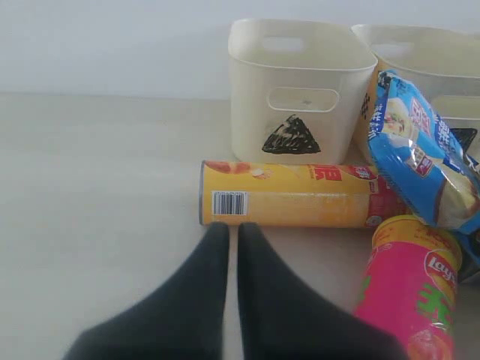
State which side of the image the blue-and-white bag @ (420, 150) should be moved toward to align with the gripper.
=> Left.
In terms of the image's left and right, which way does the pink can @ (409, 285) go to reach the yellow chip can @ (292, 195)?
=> Left.
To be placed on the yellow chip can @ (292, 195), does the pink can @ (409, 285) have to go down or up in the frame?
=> Up.
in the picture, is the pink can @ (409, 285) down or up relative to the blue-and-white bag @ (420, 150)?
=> Down.
